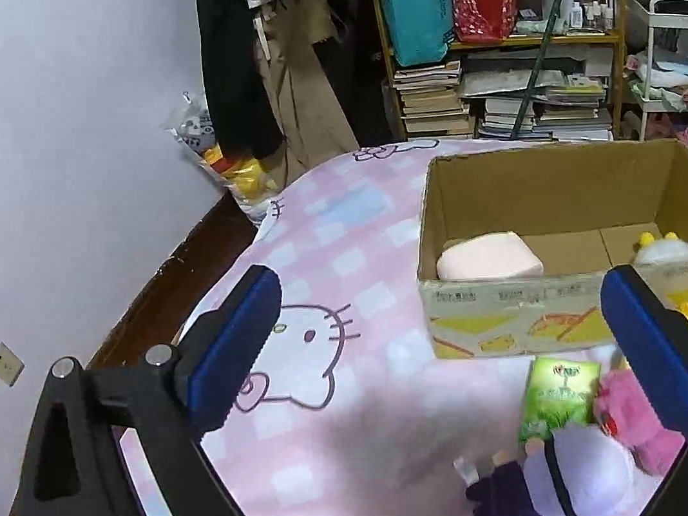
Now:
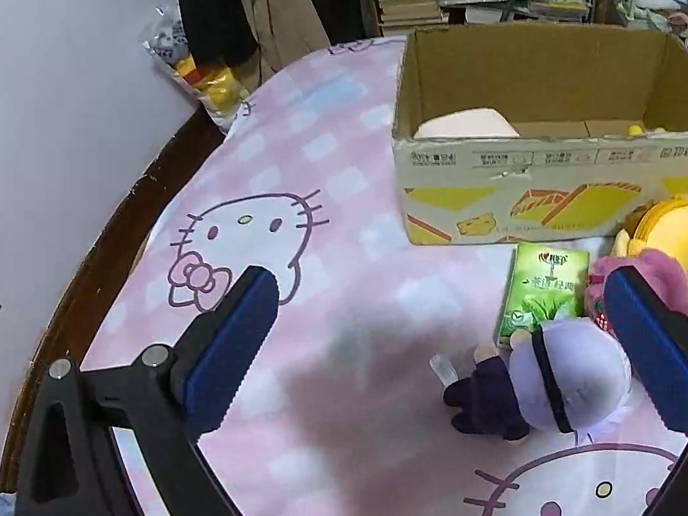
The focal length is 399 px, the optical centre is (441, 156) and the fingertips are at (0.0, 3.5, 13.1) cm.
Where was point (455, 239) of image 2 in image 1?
[477, 354]
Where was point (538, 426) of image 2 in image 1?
[549, 515]
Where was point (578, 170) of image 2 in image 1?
[588, 297]
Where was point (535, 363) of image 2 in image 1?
[546, 464]
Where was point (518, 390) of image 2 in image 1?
[531, 487]
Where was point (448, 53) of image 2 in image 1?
[468, 180]
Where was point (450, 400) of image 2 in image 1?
[471, 495]
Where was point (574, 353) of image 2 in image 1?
[582, 455]
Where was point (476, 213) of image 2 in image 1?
[496, 334]
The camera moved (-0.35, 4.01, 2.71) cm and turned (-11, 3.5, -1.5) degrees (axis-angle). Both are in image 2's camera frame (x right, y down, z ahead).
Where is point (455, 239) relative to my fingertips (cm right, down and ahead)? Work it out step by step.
Match in image 1: (477, 354)
Lens distortion: too large to triangulate
Estimated depth ≈ 29.1 cm
Right of the camera ≈ 1.1 cm
Down from the camera ≈ 6.2 cm
From the fingertips = (right, down, depth) − fingertips = (1.1, 6.2, 29.1) − (0.0, 3.5, 13.1) = (1.1, 2.7, 16.0) cm
Between the fingers? no
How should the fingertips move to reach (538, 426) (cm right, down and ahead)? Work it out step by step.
Match in image 1: (549, 515)
Lens distortion: too large to triangulate
Estimated depth ≈ 17.8 cm
Right of the camera ≈ 5.4 cm
Down from the camera ≈ 14.9 cm
From the fingertips = (right, down, depth) − fingertips = (5.4, 14.9, 17.8) − (0.0, 3.5, 13.1) = (5.4, 11.4, 4.7) cm
Between the fingers? no
